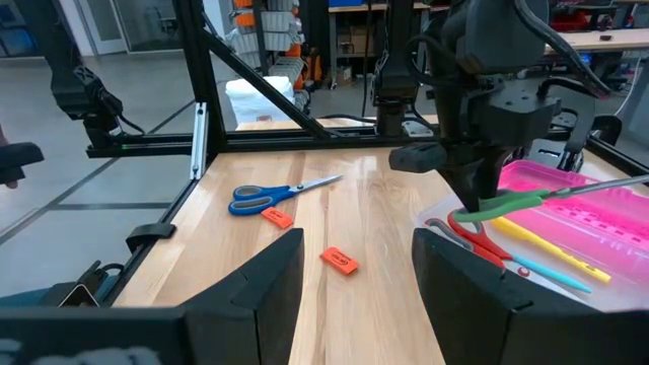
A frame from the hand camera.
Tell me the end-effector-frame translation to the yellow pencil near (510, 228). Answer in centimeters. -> 21.7 to the right, 13.8 down, 26.3 forward
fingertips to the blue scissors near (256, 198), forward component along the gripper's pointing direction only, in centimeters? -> 36.3
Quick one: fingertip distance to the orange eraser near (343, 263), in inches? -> 11.0
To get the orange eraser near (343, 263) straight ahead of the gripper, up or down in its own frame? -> down
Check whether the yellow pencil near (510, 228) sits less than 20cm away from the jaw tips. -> No.
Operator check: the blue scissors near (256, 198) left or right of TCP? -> left
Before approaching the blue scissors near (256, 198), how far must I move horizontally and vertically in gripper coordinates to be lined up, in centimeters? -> 11.8 to the left, 14.0 down
